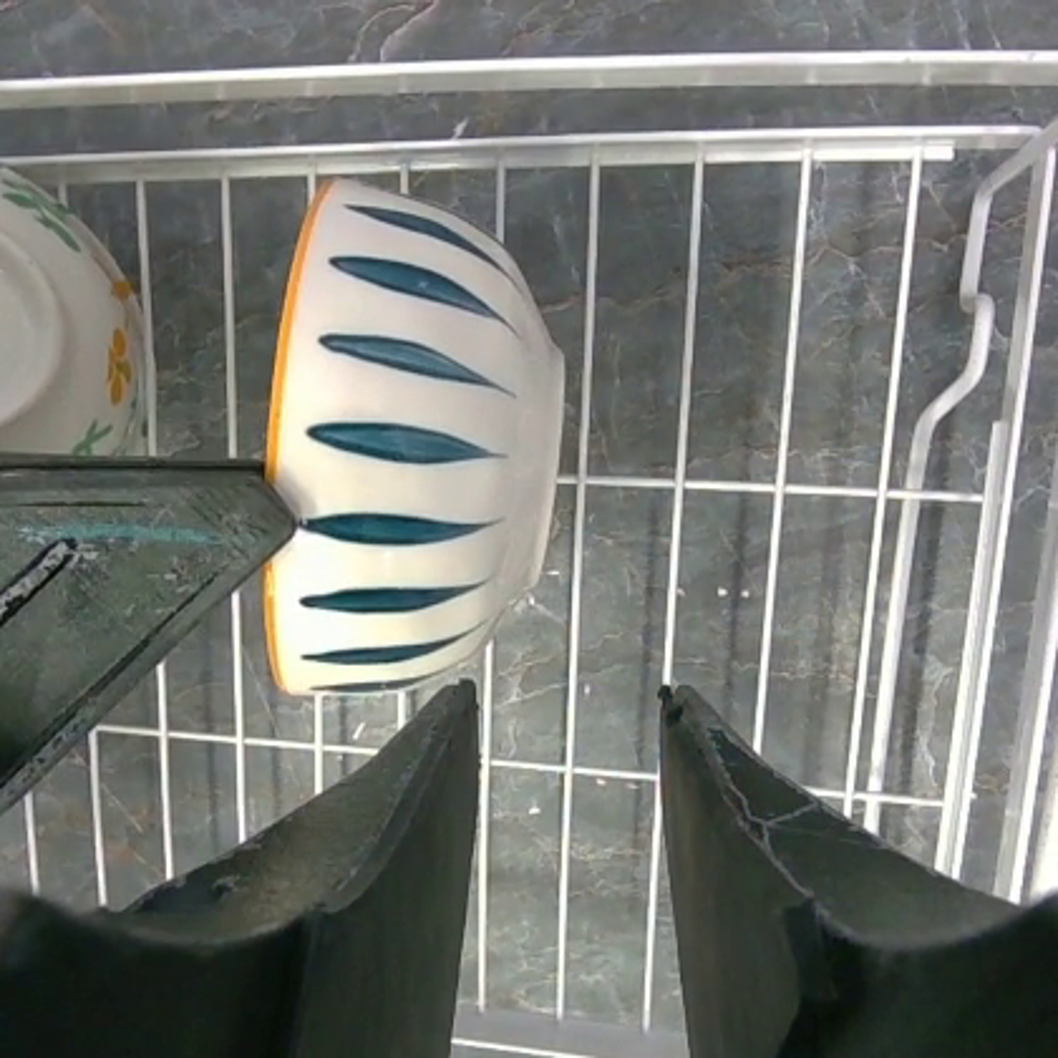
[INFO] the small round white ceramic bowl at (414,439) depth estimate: 7in
